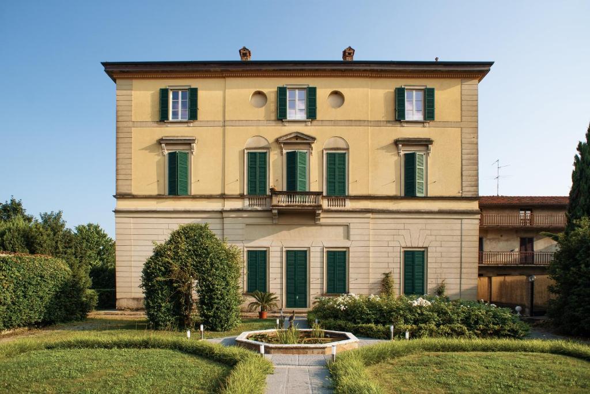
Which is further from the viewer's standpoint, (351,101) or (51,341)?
(351,101)

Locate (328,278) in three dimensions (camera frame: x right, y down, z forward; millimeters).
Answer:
(1737, 4289, 23359)

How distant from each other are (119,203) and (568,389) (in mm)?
21127

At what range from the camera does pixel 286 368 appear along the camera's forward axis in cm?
1117

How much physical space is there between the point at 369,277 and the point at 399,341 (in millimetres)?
10242

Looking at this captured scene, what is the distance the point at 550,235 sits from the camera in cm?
2189

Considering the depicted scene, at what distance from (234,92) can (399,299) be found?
13938mm

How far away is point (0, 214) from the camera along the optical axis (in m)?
39.6

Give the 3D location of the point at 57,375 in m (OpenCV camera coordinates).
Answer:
(-5.36, 4.02, 10.05)

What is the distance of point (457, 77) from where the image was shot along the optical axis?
2419cm

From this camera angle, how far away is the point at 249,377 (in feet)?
30.6

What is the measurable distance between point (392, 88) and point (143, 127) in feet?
44.9

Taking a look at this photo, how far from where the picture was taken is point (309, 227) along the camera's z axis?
23.5m

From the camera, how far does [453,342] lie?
13156 millimetres

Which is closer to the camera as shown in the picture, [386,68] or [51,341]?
[51,341]

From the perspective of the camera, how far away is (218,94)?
2425cm

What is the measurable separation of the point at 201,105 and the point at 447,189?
14033 millimetres

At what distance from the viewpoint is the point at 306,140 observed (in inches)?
935

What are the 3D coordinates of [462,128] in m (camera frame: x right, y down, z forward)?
(9.03, -3.67, 24.03)

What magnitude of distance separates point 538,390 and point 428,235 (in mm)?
14551

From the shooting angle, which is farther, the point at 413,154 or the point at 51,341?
the point at 413,154
